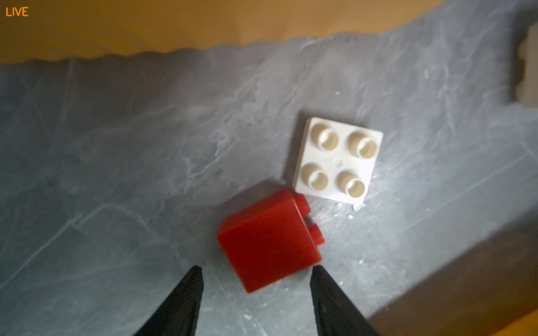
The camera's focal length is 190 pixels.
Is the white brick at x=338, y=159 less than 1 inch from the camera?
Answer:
No.
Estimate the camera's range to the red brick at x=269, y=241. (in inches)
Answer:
The red brick at x=269, y=241 appears at a camera distance of 3.3 inches.
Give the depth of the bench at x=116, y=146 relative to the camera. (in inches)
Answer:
The scene depth at the bench at x=116, y=146 is 3.6 inches.
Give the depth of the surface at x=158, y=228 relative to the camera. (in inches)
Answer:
From the viewpoint of this photo, the surface at x=158, y=228 is 3.9 inches away.
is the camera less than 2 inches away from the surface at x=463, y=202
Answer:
No.
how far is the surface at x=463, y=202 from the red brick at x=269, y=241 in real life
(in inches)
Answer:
The 3D distance between the red brick at x=269, y=241 and the surface at x=463, y=202 comes to 3.9 inches.
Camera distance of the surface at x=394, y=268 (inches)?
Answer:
The surface at x=394, y=268 appears at a camera distance of 3.9 inches.
